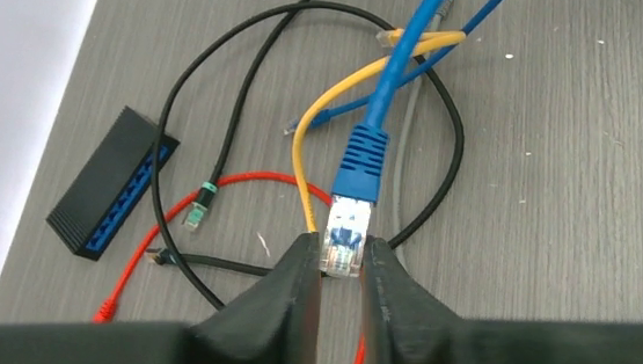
Question: Compute the depth of the spot at pixel 552,297 in camera coordinates.
Answer: It's 30.2 centimetres away.

Question: Compute the depth of the plug at 346,237 in camera coordinates.
Answer: It's 13.6 centimetres away.

Question: Compute the depth of the spot at pixel 115,212 in camera coordinates.
Answer: It's 48.5 centimetres away.

Question: Compute the depth of the spot at pixel 261,84 in camera coordinates.
Answer: It's 47.5 centimetres away.

Question: Compute the depth of the spot at pixel 502,143 in camera coordinates.
Answer: It's 34.9 centimetres away.

Question: Compute the depth of the spot at pixel 201,279 in camera coordinates.
Answer: It's 43.0 centimetres away.

